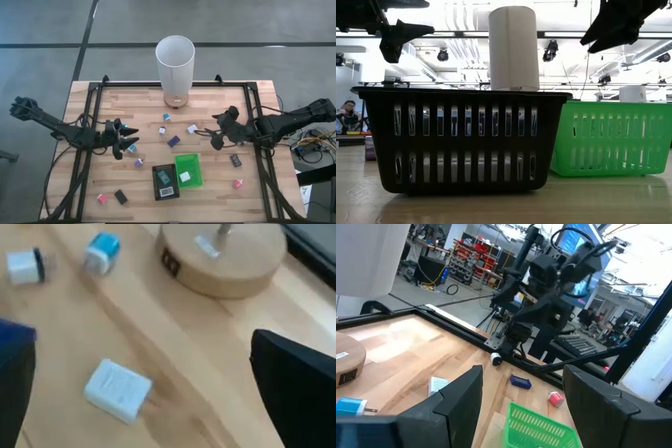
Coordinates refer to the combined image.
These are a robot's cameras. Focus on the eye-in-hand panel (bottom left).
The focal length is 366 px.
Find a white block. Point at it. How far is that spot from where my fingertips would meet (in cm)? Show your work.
Where the fingertips would meet: at (152, 352), depth ≈ 10.9 cm
White block: at (118, 391), depth ≈ 29.5 cm
Ahead = object depth - fingertip depth = 29.5 - 10.9 = 18.6 cm
Right of the fingertips ≈ -0.9 cm
Down from the fingertips ≈ 6.4 cm
Distance = √(ahead² + right² + down²) = √(18.6² + (-0.9)² + 6.4²) = 19.7 cm
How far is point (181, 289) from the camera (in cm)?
39.5
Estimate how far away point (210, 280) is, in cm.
37.2
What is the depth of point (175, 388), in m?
0.33
